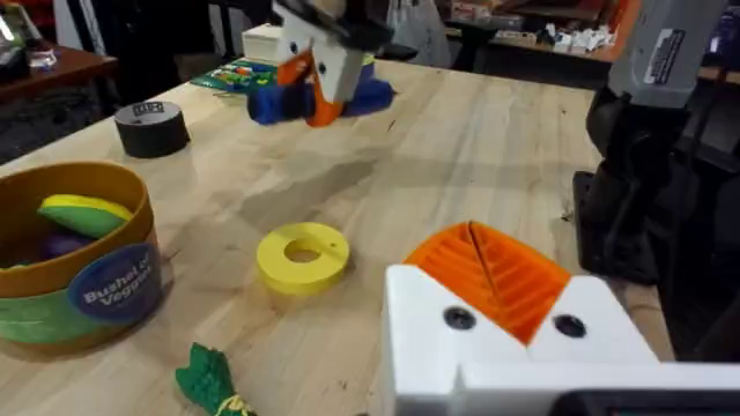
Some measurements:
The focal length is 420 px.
Length of the straight line joining the spot at (119, 292) and the bucket located at (71, 272)?
1. 4.3cm
2. 8.3cm
3. 2.3cm
4. 15.8cm
-> 1
Length of the straight line joining the spot at (461, 38) and the black tape roll located at (152, 127)?
1. 333.7cm
2. 161.5cm
-> 2
Length of the straight line joining the spot at (468, 21) and the spot at (113, 22)?
1. 162.9cm
2. 250.6cm
-> 1
Length of the straight line joining the spot at (143, 117) and the spot at (110, 65)?
1. 154.2cm
2. 99.7cm
-> 2
Is it more than 20cm from the camera to the bucket located at (71, 272)?
1. No
2. Yes
-> 2
Would the spot at (119, 292) be farther from the viewpoint than the spot at (143, 117)?
1. Yes
2. No
-> 2
